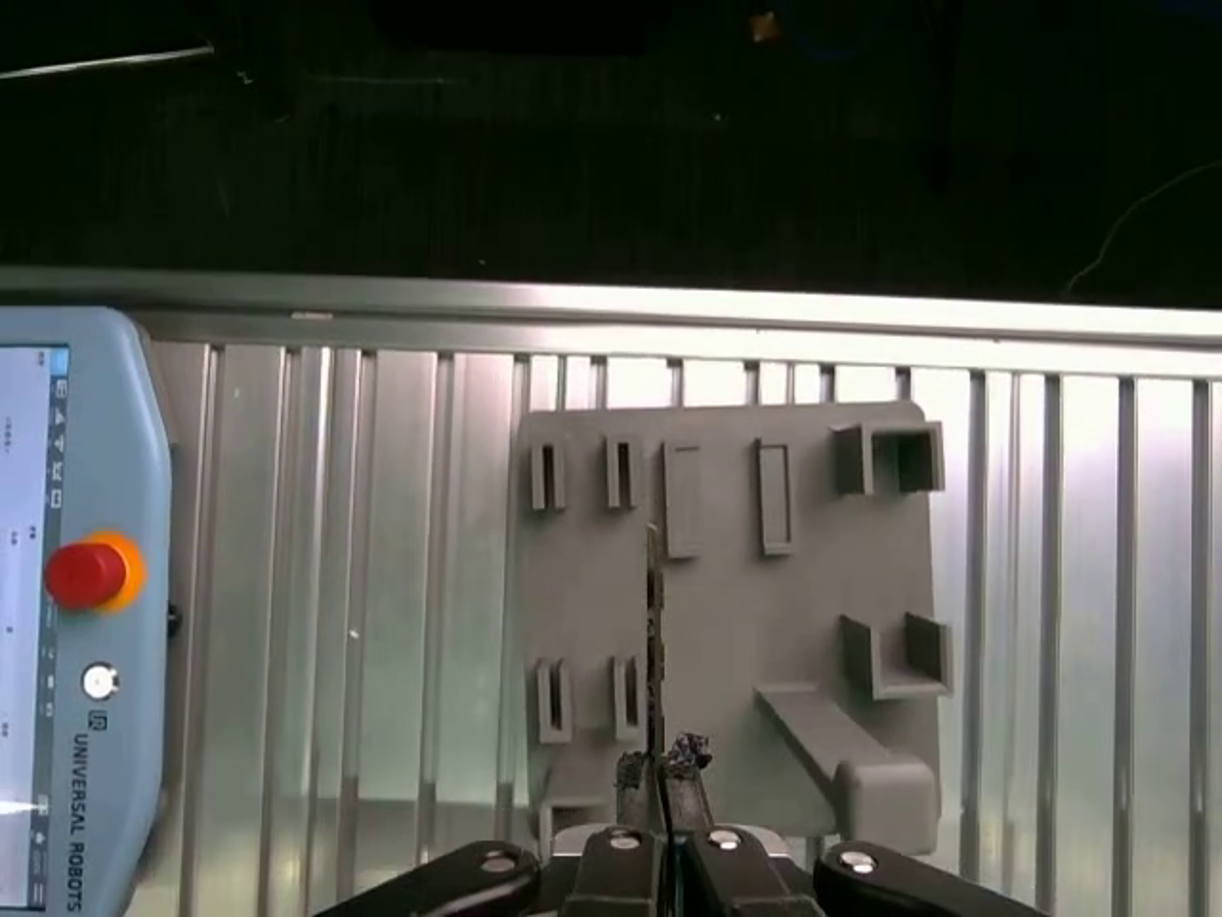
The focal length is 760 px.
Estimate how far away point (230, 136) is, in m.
1.169
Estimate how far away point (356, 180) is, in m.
1.167
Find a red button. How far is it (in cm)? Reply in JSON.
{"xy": [86, 574], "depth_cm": 32.3}
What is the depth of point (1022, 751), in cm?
38.6
